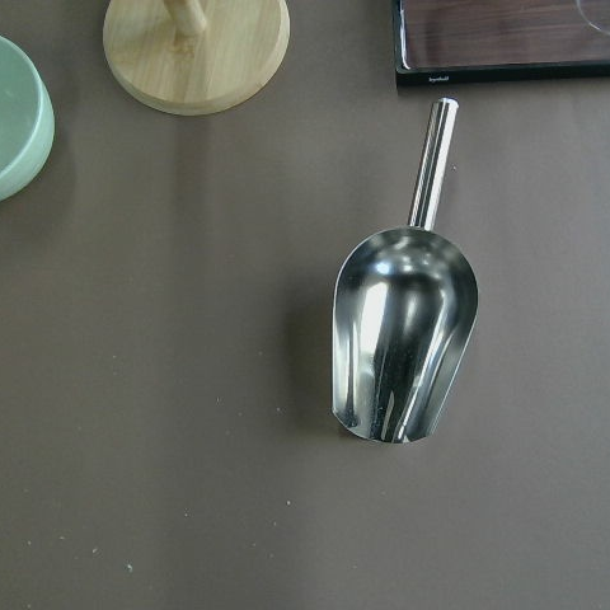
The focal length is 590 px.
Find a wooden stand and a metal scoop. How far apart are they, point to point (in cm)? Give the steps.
Wooden stand: at (187, 56), depth: about 46.5 cm
Metal scoop: at (407, 295), depth: about 40.8 cm
Gap in the image plane: about 25.6 cm
Depth gap = 46.5 - 40.8 = 5.7 cm
Straight-line distance = sqrt(gap in the image plane^2 + depth gap^2) = sqrt(25.6^2 + 5.7^2) = 26.2 cm
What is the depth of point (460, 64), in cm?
46.3
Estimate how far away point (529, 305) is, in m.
0.428
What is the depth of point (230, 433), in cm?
41.2
